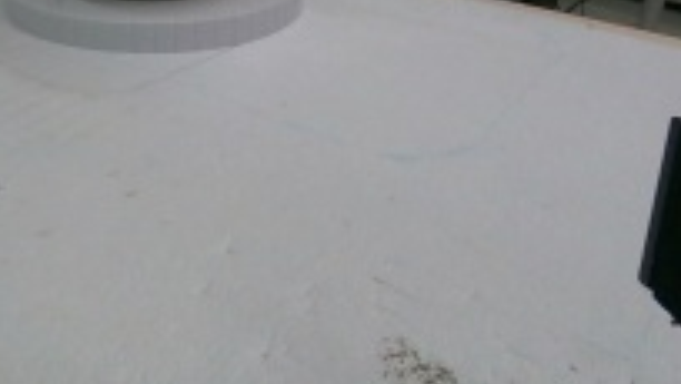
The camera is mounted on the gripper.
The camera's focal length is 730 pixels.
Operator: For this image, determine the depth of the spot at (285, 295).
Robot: 20.2 centimeters.
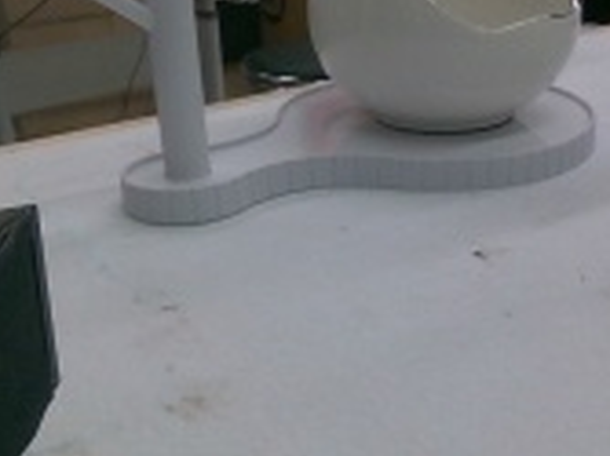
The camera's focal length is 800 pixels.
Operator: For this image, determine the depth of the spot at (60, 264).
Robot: 31.0 centimeters.
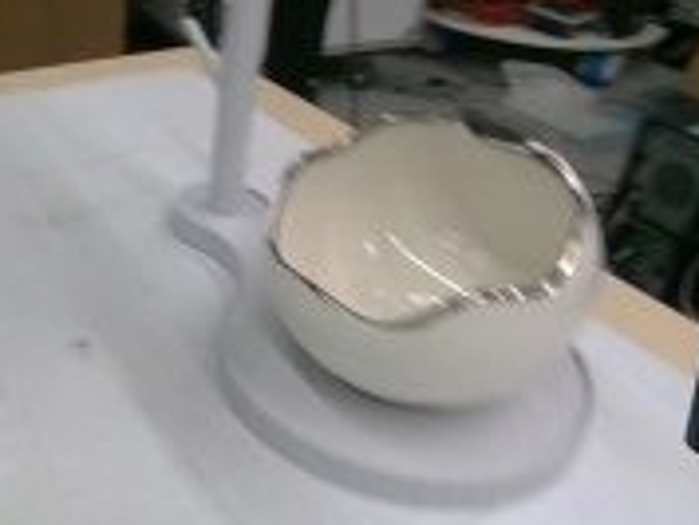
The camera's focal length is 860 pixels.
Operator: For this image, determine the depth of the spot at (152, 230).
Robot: 48.3 centimeters.
